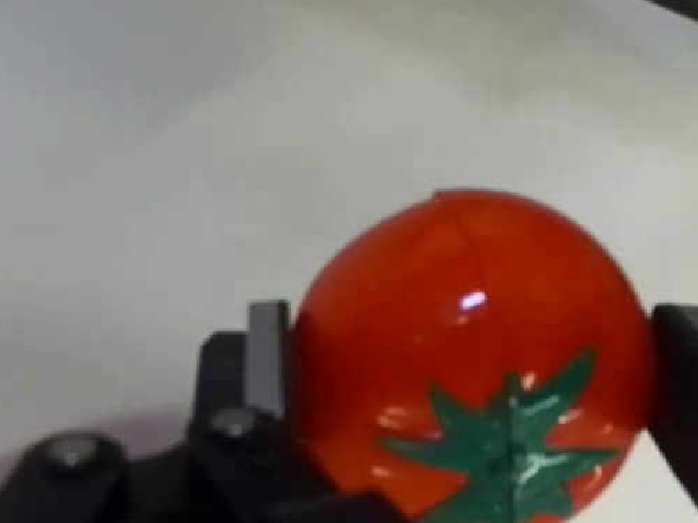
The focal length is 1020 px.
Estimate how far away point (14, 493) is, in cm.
10.8
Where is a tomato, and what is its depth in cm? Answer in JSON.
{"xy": [474, 327], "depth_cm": 13.9}
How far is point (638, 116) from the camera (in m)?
0.24
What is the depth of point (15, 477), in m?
0.11
